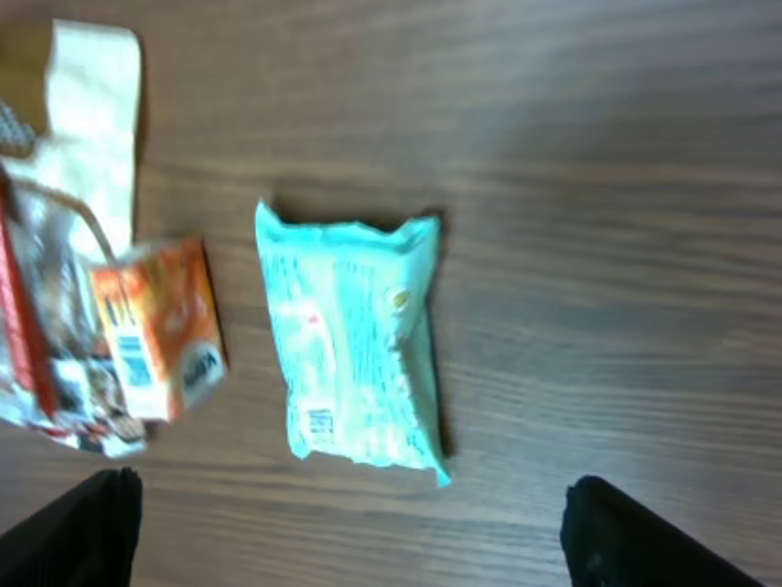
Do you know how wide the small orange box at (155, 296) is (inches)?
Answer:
2.1 inches.
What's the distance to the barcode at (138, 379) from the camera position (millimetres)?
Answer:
268 millimetres.
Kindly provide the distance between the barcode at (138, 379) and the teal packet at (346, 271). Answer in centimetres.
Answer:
10.7 centimetres.
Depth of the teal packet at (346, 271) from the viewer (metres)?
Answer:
0.240 metres.
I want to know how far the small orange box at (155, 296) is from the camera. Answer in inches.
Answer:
10.4 inches.
